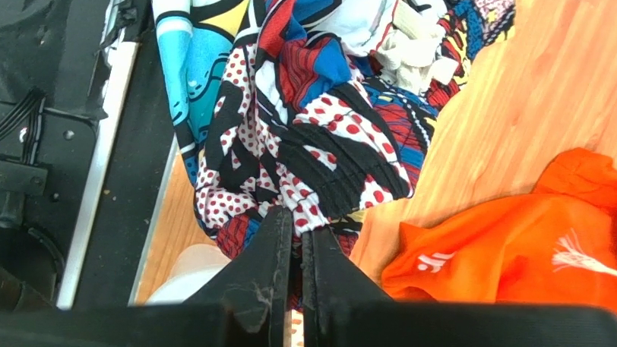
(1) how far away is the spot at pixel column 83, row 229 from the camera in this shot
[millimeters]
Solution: I'd say 319 millimeters.
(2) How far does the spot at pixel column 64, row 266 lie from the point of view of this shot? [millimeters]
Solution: Looks like 301 millimeters.
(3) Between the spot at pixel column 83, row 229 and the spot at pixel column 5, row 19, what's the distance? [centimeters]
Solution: I'd say 13.6 centimeters.
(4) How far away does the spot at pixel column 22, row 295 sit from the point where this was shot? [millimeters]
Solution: 199 millimeters from the camera.
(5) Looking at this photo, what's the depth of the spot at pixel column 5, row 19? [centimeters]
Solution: Maybe 25.6 centimeters.
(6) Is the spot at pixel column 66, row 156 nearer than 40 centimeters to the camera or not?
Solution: Yep
